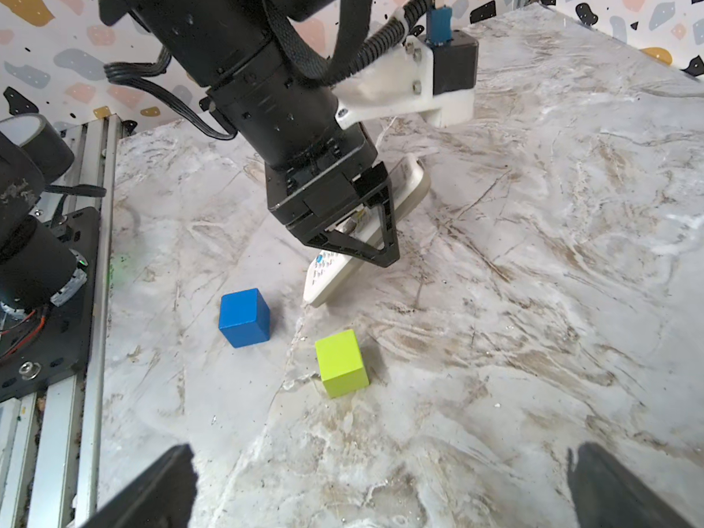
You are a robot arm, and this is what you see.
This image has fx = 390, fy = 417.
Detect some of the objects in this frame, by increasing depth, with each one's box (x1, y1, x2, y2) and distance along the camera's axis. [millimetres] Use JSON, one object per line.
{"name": "green cube", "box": [315, 329, 369, 398], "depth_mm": 264}
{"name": "blue cube", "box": [219, 289, 270, 348], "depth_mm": 300}

